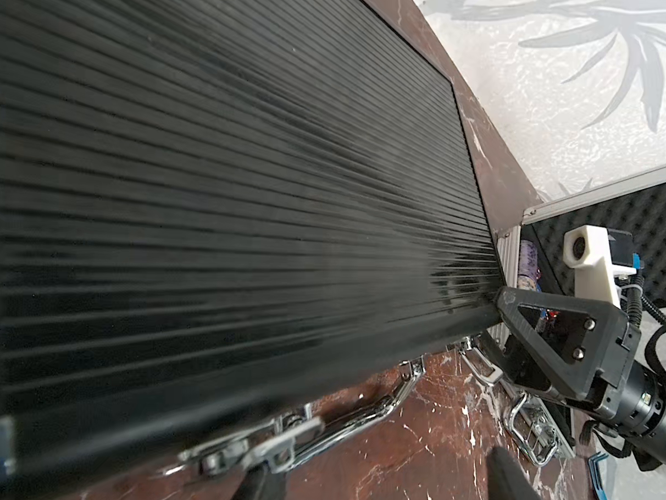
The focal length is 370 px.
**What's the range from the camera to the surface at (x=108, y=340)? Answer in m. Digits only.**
0.098

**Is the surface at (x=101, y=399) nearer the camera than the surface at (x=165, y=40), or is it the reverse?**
surface at (x=101, y=399)

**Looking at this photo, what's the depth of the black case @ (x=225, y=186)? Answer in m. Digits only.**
0.135

